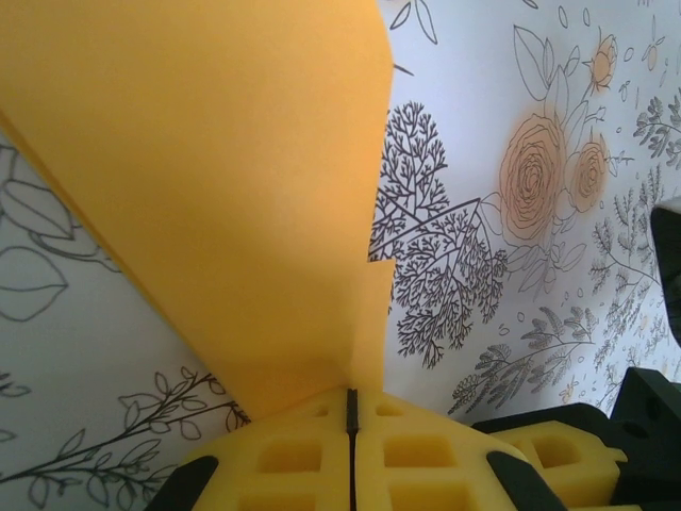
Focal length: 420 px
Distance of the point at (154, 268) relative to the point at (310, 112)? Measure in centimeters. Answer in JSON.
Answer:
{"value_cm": 3.7}
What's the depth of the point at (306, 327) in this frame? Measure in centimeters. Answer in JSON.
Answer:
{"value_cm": 8.1}
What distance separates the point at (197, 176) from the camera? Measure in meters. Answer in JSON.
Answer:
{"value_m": 0.064}
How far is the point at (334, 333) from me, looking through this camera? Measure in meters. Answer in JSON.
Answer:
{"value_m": 0.086}
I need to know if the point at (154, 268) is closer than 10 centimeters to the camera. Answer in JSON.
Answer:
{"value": true}
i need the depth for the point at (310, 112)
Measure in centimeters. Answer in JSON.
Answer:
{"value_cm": 7.3}
